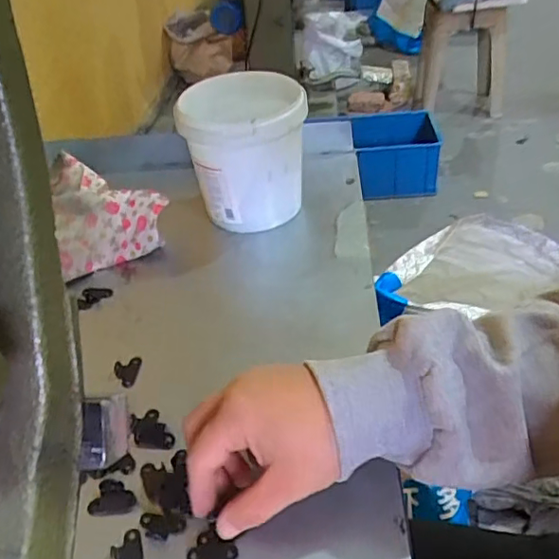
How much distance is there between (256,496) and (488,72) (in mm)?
2657

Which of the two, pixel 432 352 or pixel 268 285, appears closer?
pixel 432 352

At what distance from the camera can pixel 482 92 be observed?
260.5 cm

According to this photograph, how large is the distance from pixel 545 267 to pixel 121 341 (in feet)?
2.475

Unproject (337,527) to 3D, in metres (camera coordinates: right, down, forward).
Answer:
(0.035, 0.149, 0.343)

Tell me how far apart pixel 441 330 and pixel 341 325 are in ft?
0.542

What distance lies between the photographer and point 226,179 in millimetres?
537

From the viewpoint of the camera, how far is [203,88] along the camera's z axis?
58.9 cm

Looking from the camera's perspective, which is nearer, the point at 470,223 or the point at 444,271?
the point at 470,223

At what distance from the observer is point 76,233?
21.21 inches

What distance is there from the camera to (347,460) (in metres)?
0.309

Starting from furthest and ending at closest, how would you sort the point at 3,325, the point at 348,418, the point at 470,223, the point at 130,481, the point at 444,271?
the point at 444,271 > the point at 470,223 > the point at 130,481 > the point at 348,418 > the point at 3,325

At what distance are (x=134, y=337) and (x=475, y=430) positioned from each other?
11.34 inches

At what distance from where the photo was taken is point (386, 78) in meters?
2.757

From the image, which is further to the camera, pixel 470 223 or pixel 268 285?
pixel 470 223

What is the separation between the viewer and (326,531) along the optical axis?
341 millimetres

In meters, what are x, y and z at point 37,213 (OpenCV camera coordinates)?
(-0.066, -0.018, 0.156)

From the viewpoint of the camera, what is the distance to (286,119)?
0.504 meters

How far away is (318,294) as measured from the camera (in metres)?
0.507

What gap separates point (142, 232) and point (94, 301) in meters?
0.080

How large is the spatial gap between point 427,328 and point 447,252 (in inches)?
26.53

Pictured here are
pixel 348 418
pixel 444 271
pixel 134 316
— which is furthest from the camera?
pixel 444 271

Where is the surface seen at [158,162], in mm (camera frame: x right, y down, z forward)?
(-148, -143, 698)
